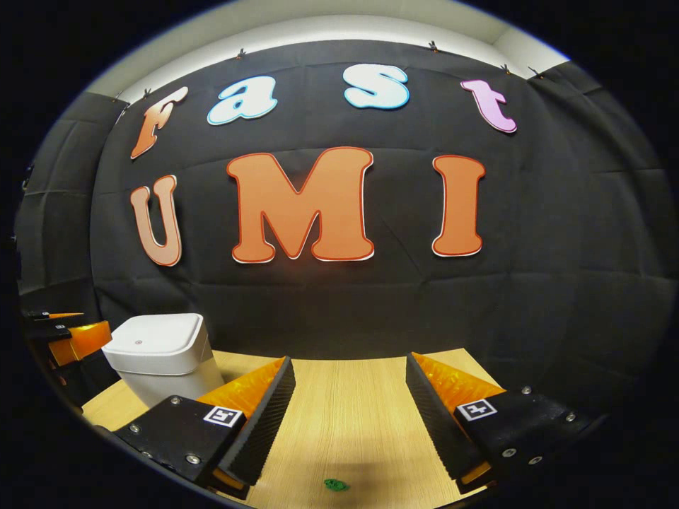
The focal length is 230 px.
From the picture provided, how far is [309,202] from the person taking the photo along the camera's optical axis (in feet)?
1.724

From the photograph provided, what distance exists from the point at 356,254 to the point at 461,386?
0.475m

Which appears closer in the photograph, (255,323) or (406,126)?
(406,126)

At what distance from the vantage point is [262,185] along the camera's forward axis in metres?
0.516

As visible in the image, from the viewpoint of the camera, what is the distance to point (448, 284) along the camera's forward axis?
1.908 feet

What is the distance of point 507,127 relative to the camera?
50.6 cm

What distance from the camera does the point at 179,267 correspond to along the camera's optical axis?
0.556m

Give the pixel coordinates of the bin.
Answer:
[160,357]

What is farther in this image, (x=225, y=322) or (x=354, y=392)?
(x=225, y=322)

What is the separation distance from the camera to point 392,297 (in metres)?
0.588

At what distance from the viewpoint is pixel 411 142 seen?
1.680 ft

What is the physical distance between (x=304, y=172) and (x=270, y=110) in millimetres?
261

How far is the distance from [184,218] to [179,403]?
2.073ft

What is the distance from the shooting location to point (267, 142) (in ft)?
1.674

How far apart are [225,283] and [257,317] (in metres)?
0.147

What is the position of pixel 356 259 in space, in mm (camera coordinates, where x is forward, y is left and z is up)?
(557, -41, -13)

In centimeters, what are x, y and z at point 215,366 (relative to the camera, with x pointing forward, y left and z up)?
(39.9, 28.2, -28.4)
